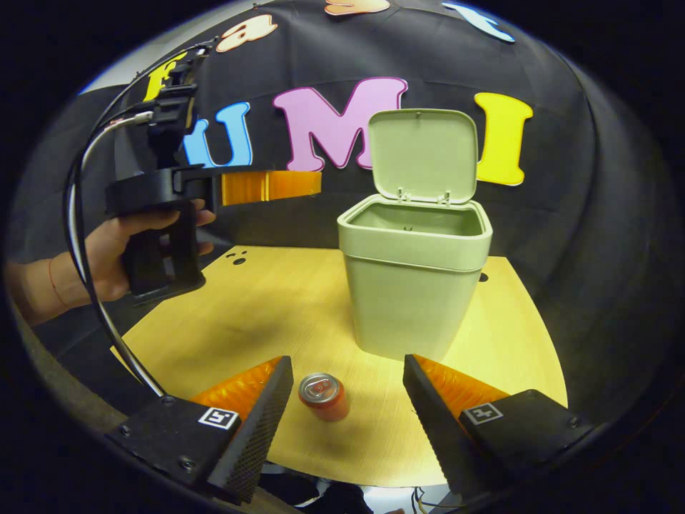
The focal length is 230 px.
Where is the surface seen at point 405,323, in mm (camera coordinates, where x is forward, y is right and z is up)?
(314, 93, -110)

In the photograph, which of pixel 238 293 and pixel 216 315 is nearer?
pixel 216 315

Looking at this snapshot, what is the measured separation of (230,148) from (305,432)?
0.837 meters

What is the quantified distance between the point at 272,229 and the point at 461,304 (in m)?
0.736

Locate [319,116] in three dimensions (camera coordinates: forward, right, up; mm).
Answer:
(499, -62, 423)

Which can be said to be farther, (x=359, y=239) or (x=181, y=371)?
(x=181, y=371)

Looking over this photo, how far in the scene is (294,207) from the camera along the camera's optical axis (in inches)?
28.97

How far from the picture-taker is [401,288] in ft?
0.938

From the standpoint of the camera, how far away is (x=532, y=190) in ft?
1.470

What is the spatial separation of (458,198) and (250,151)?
1.965 feet

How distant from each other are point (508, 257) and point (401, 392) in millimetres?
620

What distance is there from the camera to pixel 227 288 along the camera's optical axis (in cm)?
65.9

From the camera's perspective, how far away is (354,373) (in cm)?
35.6

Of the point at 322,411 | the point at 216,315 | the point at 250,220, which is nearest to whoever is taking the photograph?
the point at 322,411

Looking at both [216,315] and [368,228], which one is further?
[216,315]

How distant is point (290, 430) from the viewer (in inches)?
9.77

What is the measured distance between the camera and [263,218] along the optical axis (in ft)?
2.641

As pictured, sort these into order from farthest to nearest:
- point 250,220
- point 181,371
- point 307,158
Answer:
1. point 250,220
2. point 307,158
3. point 181,371

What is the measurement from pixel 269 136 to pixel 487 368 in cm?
82.8

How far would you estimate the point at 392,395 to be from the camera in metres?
0.300

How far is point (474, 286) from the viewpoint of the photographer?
252 mm

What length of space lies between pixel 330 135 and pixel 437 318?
550mm

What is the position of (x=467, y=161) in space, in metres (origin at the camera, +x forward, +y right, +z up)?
(0.319, 0.214, 0.188)
